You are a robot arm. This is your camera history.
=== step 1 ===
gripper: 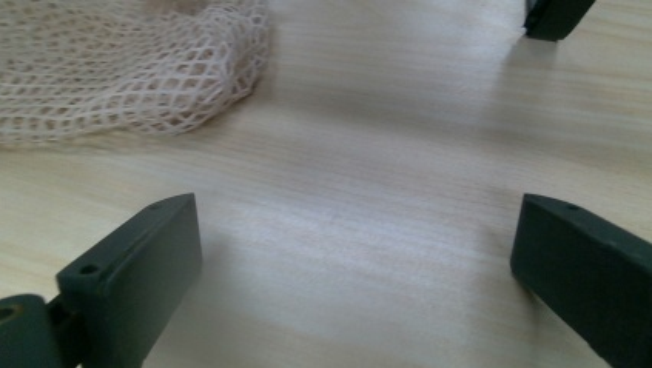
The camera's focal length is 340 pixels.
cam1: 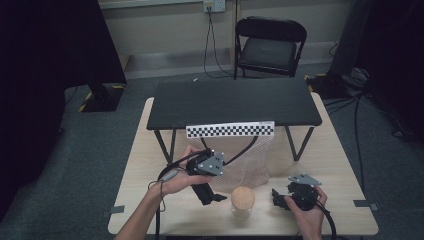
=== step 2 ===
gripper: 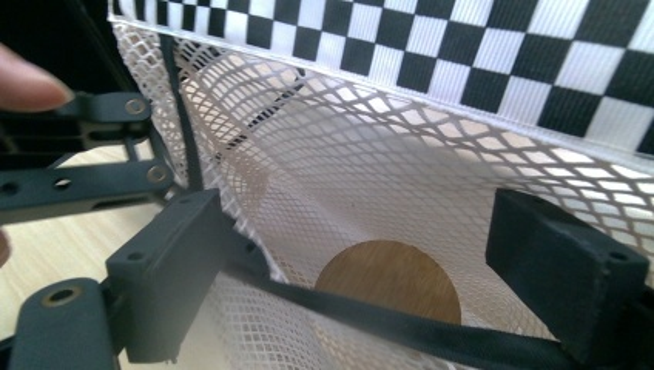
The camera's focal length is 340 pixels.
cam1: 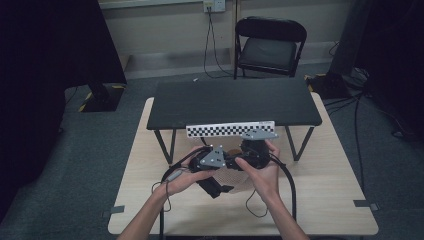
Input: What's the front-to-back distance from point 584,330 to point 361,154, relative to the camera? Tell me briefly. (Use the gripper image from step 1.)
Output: Something like 4.5 centimeters.
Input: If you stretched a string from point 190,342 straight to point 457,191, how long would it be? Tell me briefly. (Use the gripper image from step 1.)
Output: Roughly 8.8 centimeters in a straight line.
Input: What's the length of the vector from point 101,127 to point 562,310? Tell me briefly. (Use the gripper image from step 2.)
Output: About 13.1 centimeters apart.
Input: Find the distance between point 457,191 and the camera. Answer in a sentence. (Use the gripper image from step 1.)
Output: It's 10.5 centimeters away.
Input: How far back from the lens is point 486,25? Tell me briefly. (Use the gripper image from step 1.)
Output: Around 13.9 centimeters.
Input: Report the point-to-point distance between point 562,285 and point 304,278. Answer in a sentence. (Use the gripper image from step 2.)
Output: That's roughly 19.7 centimeters.
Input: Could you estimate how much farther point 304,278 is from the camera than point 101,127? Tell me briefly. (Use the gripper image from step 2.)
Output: by 14.8 centimeters
